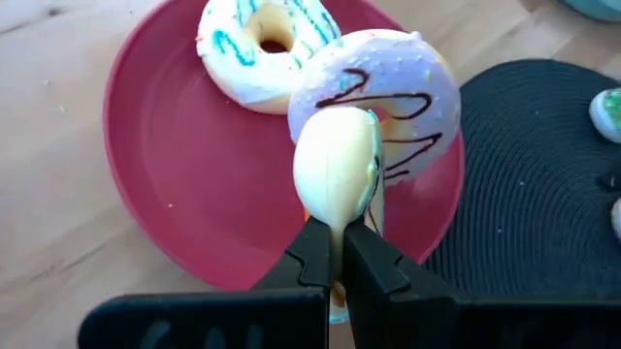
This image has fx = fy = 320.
Would you mind estimating how wide the green-frosted donut is? (in cm) Tell me briefly.

2.7 centimetres, roughly.

So how far away from us is the green-frosted donut in this picture? (in cm) Tell me briefly.

Its depth is about 9.4 centimetres.

